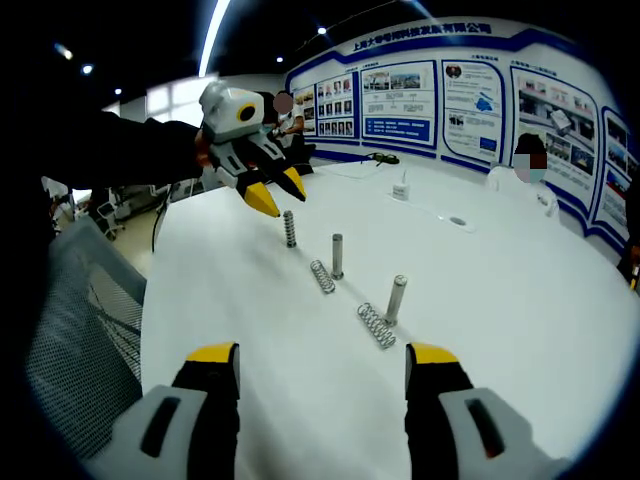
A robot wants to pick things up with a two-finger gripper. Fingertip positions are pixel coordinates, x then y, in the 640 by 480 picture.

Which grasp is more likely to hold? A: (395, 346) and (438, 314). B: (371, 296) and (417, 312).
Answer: B

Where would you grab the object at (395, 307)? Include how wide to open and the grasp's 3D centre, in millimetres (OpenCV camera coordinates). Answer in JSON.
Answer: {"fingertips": [[380, 308], [406, 296]], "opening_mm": 32, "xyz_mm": [66, 53, 187]}

